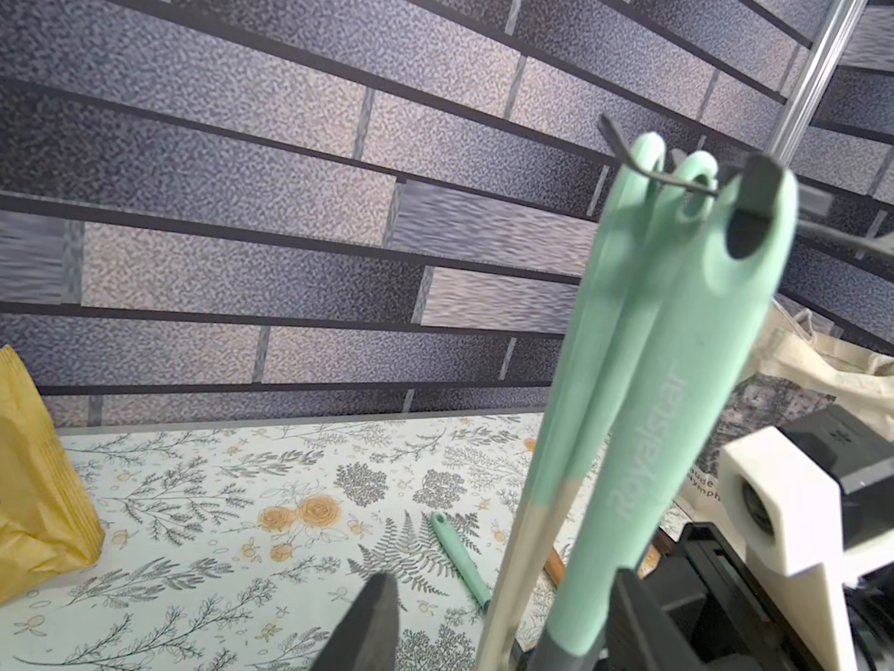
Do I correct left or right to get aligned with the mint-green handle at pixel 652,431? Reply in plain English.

Horizontally, the mint-green handle at pixel 652,431 is offset from the gripper to the right.

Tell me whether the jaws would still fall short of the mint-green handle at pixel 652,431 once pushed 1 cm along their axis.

Yes

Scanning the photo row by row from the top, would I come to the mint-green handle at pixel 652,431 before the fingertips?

Yes.

